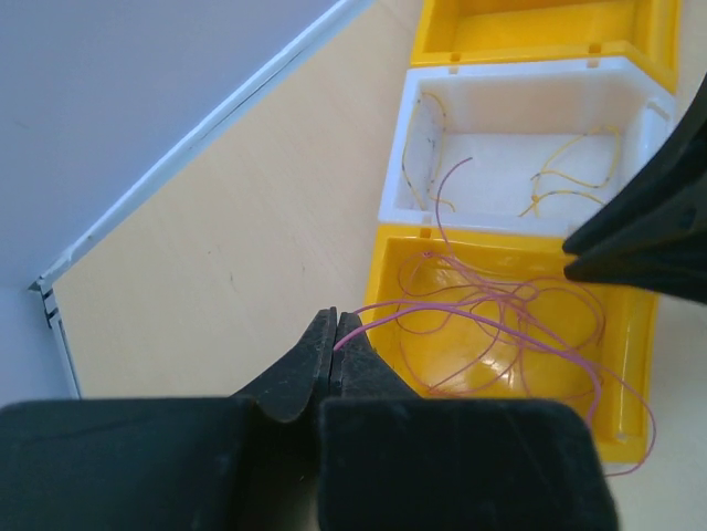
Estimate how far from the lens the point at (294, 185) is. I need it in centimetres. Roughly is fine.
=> Maybe 43 cm.
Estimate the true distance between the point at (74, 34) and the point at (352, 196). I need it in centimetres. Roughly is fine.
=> Around 27 cm, point to point.
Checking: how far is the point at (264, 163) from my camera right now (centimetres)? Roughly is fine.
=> Roughly 45 cm from the viewpoint.
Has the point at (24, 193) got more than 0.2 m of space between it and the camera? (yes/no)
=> yes
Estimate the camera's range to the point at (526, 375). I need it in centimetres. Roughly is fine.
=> The point at (526, 375) sits about 31 cm away.
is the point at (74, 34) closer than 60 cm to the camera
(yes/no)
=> yes
